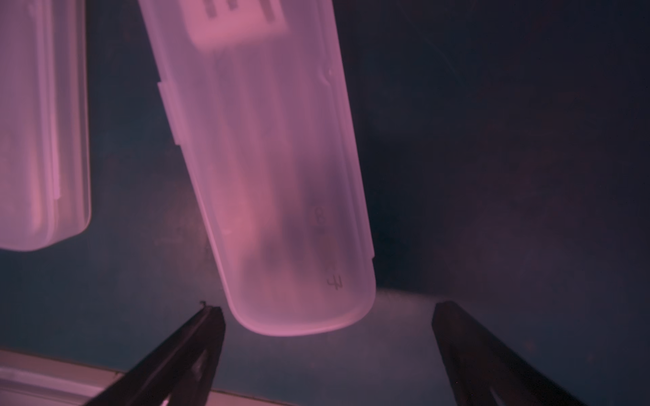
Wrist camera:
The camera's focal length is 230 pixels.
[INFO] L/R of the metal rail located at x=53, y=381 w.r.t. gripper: left
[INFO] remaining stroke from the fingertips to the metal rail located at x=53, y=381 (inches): 0.9
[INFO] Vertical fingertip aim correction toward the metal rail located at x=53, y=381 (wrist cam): down
